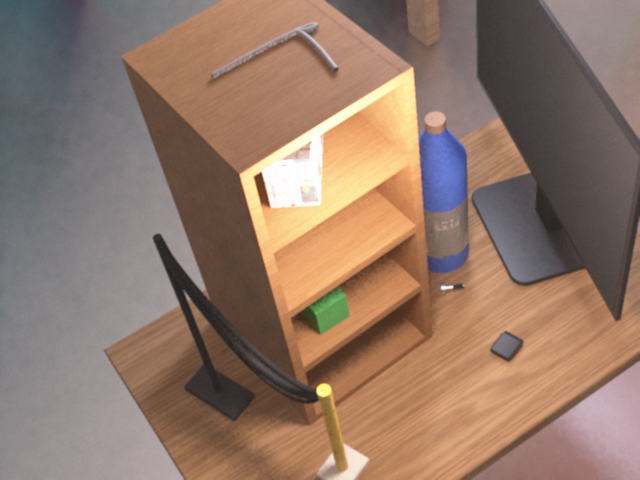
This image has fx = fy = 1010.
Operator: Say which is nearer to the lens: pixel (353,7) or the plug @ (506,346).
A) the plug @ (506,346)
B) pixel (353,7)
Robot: A) the plug @ (506,346)
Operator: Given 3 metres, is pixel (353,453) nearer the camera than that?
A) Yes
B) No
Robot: A) Yes
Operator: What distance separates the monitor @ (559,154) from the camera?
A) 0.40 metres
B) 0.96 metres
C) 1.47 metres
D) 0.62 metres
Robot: C) 1.47 metres
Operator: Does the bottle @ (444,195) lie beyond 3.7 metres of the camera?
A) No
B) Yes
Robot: A) No
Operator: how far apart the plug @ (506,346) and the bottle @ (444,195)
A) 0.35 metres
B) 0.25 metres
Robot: B) 0.25 metres
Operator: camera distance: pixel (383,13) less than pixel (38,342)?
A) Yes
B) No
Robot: B) No
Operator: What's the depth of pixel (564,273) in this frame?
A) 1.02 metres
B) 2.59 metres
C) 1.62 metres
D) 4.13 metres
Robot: C) 1.62 metres
